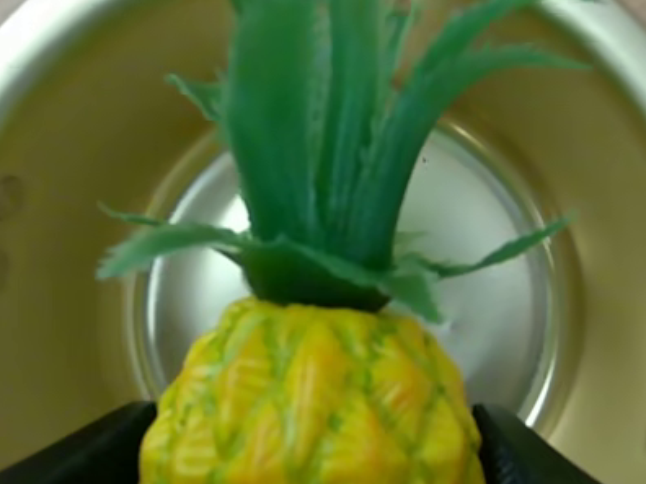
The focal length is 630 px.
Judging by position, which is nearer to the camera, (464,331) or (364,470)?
(364,470)

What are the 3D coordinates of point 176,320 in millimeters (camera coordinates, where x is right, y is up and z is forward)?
(-42, -23, 188)

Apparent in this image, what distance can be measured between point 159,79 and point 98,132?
0.018 m

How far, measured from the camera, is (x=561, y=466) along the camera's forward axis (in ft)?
0.273

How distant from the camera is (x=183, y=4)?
128 millimetres

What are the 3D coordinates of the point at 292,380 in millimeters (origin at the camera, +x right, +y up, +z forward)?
(-4, -19, 86)

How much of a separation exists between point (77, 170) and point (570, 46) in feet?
0.359

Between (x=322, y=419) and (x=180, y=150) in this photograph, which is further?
(x=180, y=150)

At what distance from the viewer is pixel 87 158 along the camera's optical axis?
0.150 m

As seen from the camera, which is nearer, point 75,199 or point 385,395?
point 385,395

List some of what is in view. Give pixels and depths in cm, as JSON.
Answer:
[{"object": "pot", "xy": [10, 121], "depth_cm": 12.8}, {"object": "pineapple", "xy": [305, 432], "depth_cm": 8.1}]

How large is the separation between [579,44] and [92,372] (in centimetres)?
14.1

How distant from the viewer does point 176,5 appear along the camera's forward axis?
0.420 feet

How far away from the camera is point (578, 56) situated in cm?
11.8

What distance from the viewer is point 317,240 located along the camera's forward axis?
10.0 centimetres

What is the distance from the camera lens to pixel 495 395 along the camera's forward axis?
0.175m

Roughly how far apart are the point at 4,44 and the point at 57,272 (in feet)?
0.179

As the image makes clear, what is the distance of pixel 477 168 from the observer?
0.597ft
